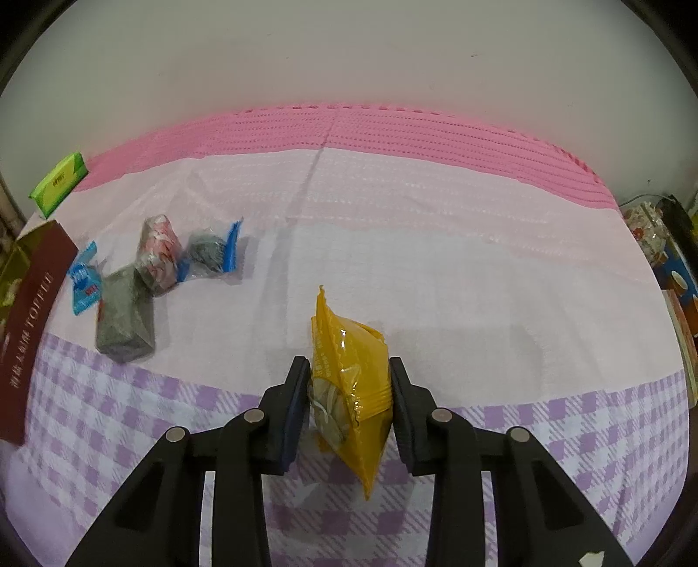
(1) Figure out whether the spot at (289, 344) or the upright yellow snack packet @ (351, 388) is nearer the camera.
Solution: The upright yellow snack packet @ (351, 388).
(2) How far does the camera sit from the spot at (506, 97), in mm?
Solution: 272 millimeters.
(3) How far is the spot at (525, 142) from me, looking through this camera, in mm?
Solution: 289 millimeters.
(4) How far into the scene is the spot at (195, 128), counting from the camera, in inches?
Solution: 12.3 inches.
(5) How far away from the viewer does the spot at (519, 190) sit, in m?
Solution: 0.233 meters.
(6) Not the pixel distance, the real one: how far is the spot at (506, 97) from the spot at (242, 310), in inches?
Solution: 18.0 inches.
